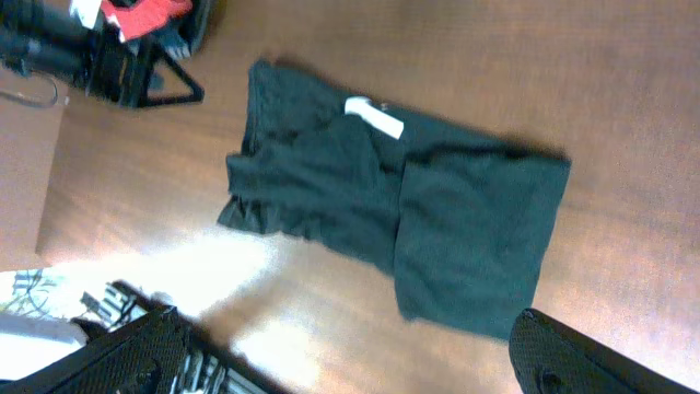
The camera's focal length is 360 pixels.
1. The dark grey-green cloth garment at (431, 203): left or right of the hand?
Right
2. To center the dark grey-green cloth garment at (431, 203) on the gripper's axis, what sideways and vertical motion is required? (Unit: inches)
3.4 inches right, then 3.5 inches down
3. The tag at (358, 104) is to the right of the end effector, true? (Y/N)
Y
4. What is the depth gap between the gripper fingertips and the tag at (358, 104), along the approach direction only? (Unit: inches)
14.6 inches
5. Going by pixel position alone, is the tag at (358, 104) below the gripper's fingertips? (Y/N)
N
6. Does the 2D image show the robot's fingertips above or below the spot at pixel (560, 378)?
Above
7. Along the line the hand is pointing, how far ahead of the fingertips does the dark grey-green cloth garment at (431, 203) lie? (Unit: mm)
263 millimeters
